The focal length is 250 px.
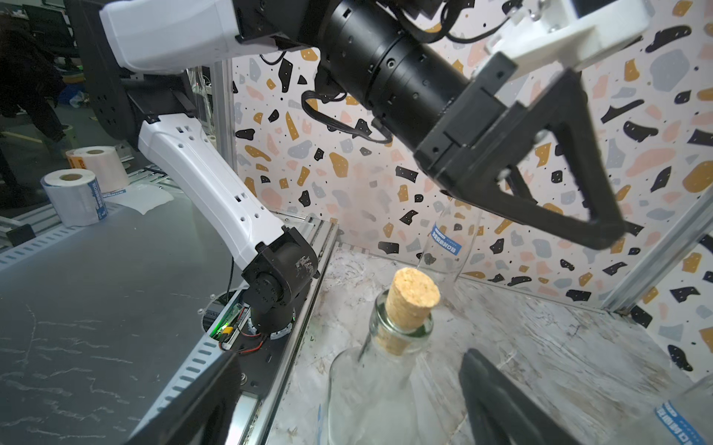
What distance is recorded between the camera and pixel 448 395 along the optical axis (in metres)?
0.356

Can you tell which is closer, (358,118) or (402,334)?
(402,334)

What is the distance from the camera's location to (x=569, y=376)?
16.46 inches

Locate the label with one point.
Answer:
(319, 416)

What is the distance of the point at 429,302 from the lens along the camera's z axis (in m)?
0.108

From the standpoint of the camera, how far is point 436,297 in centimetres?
11.1

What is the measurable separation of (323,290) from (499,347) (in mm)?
328

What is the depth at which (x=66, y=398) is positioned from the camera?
27.3 centimetres

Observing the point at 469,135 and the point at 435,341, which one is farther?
the point at 435,341

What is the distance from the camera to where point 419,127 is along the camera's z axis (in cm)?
16.5

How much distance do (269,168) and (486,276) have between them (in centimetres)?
62.3

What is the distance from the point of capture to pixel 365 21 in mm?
162

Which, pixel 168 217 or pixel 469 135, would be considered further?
pixel 168 217

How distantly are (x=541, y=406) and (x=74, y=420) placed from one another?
0.585 metres

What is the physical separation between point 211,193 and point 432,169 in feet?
0.841

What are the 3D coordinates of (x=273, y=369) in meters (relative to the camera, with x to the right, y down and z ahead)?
(-0.104, 0.186, 0.334)

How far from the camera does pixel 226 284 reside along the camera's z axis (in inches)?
17.17

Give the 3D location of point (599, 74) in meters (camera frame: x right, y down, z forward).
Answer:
(0.451, -0.249, 0.452)
